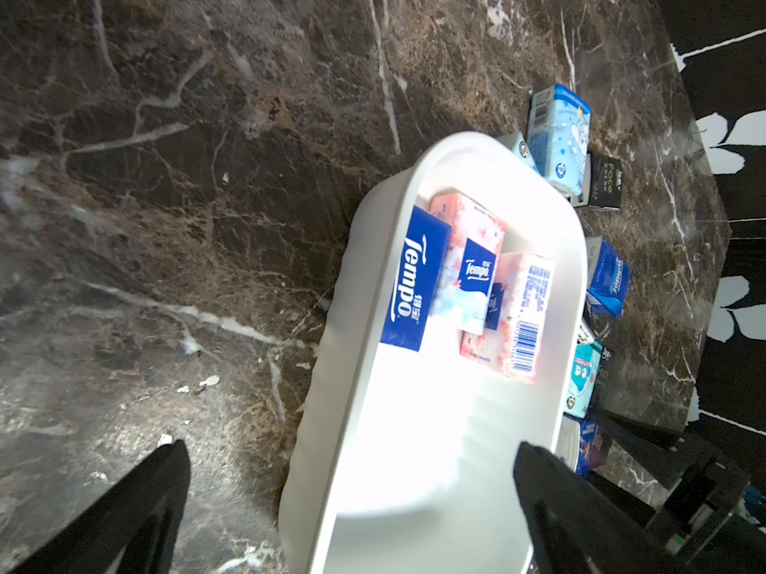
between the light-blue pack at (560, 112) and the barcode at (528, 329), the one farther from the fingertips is the light-blue pack.
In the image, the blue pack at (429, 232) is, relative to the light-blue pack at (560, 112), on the left.
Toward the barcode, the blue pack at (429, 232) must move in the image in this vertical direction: down.
